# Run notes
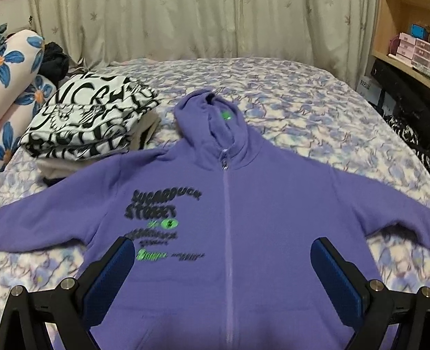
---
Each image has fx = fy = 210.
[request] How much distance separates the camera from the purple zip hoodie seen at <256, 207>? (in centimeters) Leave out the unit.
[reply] 37.2
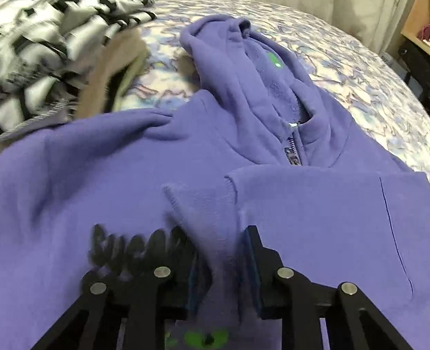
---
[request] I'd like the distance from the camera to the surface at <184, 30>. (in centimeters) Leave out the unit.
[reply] 24.5
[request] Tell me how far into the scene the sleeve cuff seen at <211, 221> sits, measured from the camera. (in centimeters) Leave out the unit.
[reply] 12.1
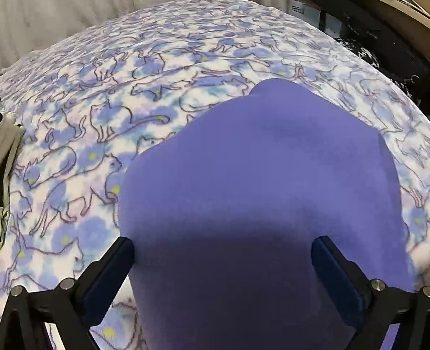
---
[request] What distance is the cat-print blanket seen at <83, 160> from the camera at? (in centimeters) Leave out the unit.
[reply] 23.3
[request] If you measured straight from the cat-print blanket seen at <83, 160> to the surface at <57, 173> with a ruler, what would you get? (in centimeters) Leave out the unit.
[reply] 4.5
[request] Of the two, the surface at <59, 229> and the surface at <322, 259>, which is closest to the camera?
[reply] surface at <322, 259>
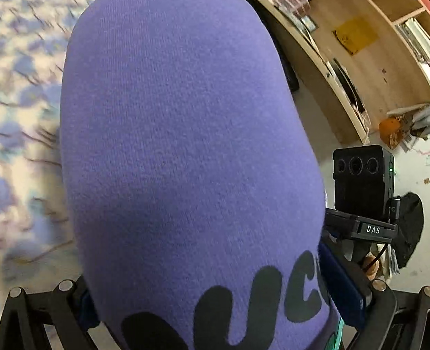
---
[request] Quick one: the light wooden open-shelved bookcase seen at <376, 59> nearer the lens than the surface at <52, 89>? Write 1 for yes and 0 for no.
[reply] 0
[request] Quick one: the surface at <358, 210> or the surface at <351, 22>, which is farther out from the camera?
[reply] surface at <351, 22>
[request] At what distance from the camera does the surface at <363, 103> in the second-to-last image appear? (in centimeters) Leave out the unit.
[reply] 30.3
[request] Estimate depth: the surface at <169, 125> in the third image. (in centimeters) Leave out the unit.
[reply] 26.3
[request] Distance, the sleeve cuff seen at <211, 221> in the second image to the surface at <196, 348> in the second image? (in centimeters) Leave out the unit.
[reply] 8.2
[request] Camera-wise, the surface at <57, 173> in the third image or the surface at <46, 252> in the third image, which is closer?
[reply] surface at <46, 252> in the third image
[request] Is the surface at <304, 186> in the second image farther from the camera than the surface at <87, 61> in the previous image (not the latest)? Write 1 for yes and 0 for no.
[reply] 0
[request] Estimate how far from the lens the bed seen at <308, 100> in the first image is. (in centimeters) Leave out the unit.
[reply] 71.3
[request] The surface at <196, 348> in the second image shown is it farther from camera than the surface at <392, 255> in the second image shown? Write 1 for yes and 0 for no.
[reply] 0
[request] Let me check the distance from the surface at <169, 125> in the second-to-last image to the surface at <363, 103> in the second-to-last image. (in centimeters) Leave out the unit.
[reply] 33.7
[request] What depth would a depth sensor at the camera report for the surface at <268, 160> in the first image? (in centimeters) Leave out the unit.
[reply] 46.1
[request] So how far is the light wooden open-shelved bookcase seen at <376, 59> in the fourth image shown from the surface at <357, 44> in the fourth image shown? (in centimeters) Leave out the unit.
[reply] 15.4
